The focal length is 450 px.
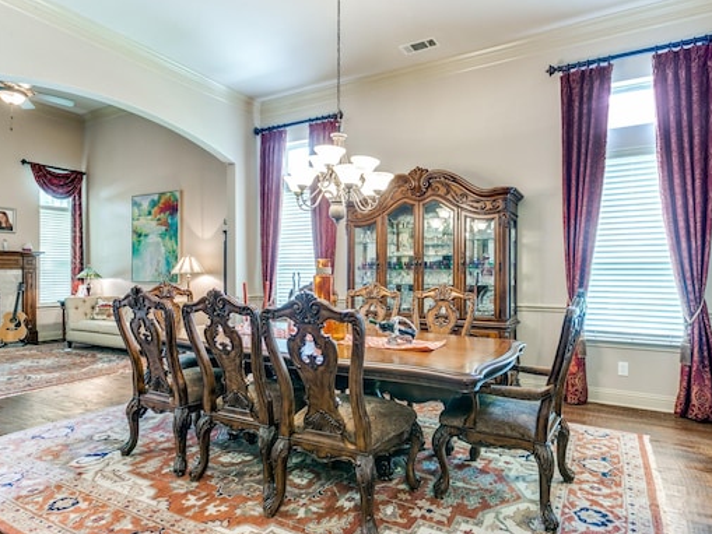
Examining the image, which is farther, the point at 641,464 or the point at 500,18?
the point at 500,18

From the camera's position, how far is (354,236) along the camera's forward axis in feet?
15.4

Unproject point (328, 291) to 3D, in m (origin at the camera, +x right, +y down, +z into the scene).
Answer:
(-0.18, 0.16, 2.90)

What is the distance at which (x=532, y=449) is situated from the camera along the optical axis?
2.09 meters

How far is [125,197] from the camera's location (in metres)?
7.74

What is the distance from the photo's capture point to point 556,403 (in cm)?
234

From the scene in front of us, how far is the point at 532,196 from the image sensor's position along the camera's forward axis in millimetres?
4252

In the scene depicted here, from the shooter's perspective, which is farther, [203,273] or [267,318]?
[203,273]

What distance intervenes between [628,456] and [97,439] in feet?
11.8

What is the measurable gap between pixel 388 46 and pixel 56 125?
6.45 metres

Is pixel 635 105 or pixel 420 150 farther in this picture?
pixel 420 150

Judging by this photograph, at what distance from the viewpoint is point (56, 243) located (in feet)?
26.1

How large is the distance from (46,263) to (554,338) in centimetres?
804

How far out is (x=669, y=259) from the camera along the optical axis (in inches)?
146

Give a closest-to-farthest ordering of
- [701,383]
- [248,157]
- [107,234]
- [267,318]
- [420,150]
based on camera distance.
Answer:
[267,318], [701,383], [420,150], [248,157], [107,234]

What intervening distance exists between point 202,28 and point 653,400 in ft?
16.9

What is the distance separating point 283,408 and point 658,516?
1.89 m

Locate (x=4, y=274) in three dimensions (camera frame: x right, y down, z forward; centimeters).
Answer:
(-541, 12, 713)

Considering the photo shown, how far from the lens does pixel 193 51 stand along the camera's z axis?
4574mm

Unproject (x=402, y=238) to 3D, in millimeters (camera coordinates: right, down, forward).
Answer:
(462, -284, 4450)

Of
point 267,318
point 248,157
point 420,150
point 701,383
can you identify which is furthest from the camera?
point 248,157

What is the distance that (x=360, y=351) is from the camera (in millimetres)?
1900

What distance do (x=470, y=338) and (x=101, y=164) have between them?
7576 mm
